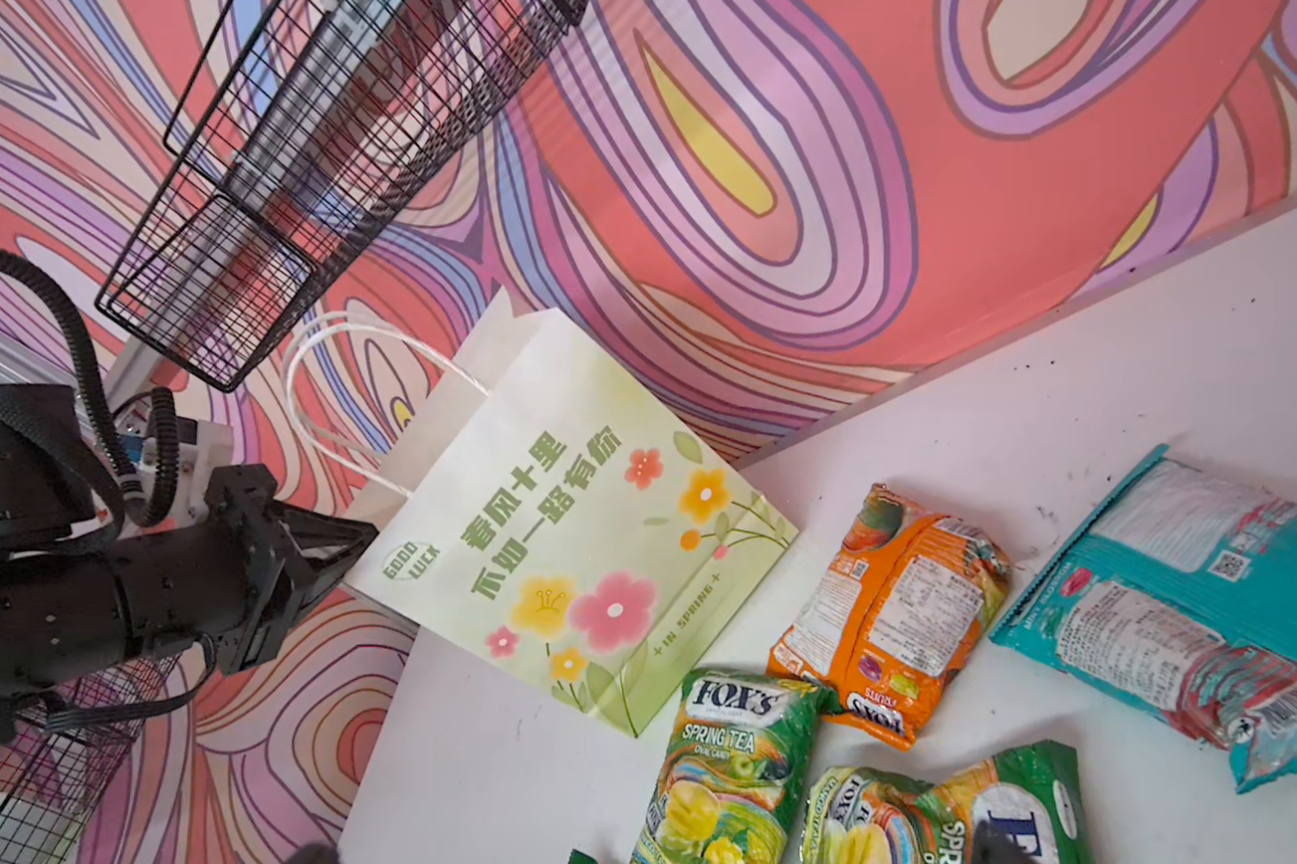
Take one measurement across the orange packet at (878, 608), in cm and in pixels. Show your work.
Real size ≈ 10.5 cm
Edge pixels: (824, 575), (964, 662)
Apparent size = √((964 − 824)² + (662 − 575)²) = 165 px
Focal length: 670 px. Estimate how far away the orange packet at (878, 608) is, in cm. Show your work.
Distance = focal length × real size / apparent size = 670 × 10.5 / 165 = 42.6 cm
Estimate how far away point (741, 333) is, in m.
0.600
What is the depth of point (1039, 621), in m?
0.362
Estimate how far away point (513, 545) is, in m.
0.456
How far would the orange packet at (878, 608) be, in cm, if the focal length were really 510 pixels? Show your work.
Distance = focal length × real size / apparent size = 510 × 10.5 / 165 = 32.5 cm
